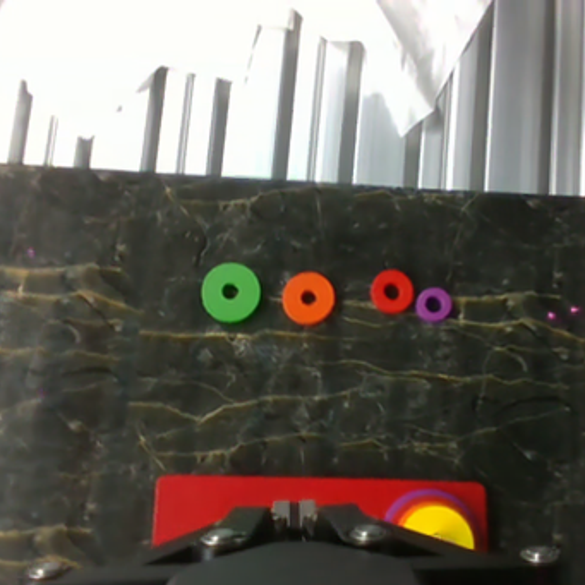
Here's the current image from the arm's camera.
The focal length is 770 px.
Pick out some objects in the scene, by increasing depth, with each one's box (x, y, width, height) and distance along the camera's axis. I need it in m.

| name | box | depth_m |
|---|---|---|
| yellow disc | [403, 504, 72, 45] | 0.390 |
| red rectangular base | [153, 475, 334, 72] | 0.419 |
| green ring | [201, 262, 60, 62] | 0.443 |
| red ring | [371, 269, 44, 47] | 0.445 |
| orange ring | [281, 273, 55, 53] | 0.449 |

